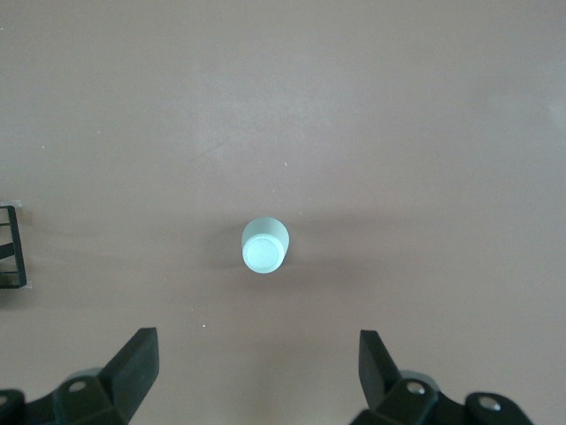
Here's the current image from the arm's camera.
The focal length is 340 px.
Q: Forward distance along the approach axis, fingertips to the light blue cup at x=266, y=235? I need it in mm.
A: 299
